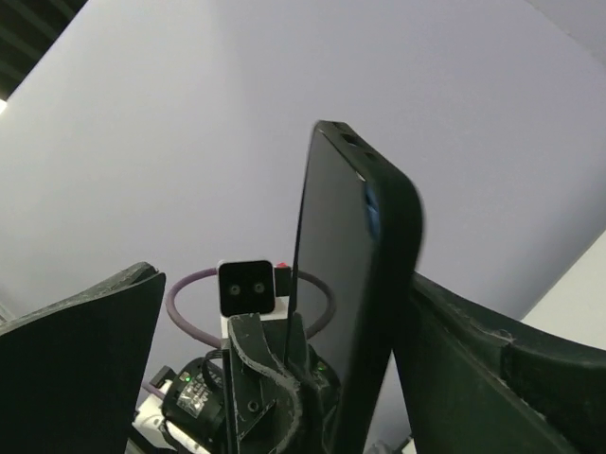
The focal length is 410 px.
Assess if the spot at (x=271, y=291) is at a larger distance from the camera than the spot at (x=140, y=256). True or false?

False

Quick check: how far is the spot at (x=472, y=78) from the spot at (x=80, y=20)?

Around 0.698 m

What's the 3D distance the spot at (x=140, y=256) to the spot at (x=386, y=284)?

Around 0.686 m

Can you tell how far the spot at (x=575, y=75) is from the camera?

Around 0.732 m

